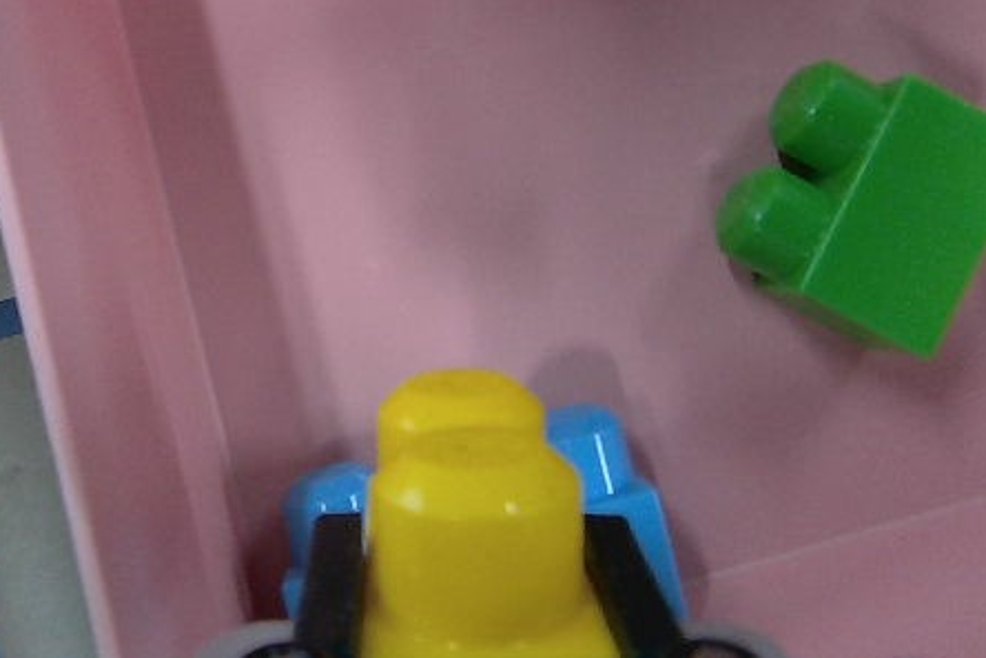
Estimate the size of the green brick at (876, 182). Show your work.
True size ≈ 6.5 cm
Edges: (811, 313), (926, 83)
Size in the image = √((926 − 811)² + (313 − 83)²) = 257 px
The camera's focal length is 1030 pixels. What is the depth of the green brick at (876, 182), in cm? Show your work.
Depth = focal length × true size ÷ size in the image = 1030 × 6.5 ÷ 257 = 26.1 cm
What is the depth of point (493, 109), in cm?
29.1
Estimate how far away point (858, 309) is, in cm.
25.7
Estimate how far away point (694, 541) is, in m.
0.286
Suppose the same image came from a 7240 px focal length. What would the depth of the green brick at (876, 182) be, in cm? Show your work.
Depth = focal length × true size ÷ size in the image = 7240 × 6.5 ÷ 257 = 183.1 cm
